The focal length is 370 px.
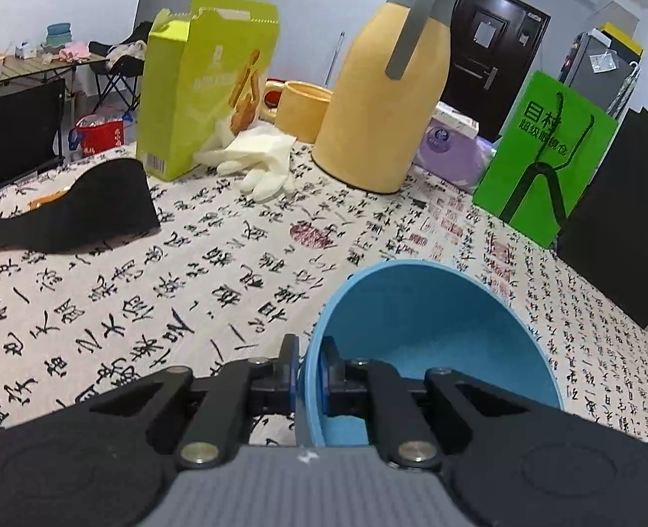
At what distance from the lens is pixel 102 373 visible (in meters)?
0.197

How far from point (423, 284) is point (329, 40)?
9.897 ft

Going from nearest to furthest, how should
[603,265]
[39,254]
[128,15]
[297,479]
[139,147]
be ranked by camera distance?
[297,479] → [39,254] → [139,147] → [603,265] → [128,15]

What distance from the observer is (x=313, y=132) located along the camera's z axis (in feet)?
1.909

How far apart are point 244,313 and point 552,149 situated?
584 mm

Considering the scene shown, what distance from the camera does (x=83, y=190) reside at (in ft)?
0.895

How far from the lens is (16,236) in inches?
9.43

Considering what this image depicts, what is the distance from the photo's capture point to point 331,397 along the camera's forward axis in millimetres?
98

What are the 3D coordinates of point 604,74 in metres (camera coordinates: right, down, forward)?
(2.389, -1.553, 2.149)

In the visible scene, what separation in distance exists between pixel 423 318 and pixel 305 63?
10.139 feet

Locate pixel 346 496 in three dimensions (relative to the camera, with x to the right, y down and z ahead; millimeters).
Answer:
(4, 36, 50)

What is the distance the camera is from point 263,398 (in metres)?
0.095

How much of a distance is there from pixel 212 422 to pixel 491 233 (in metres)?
0.584

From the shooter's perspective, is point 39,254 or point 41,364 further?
point 39,254

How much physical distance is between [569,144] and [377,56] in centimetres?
38.4

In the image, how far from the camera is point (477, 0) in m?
3.673

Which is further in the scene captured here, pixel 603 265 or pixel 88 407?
pixel 603 265

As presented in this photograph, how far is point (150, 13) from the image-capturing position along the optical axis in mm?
3039

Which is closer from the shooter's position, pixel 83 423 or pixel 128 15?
pixel 83 423

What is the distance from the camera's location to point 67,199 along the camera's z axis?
0.272 m

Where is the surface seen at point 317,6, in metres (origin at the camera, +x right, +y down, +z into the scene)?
(-0.031, -2.075, 2.496)

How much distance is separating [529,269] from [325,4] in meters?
2.868

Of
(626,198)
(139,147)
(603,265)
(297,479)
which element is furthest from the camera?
(603,265)
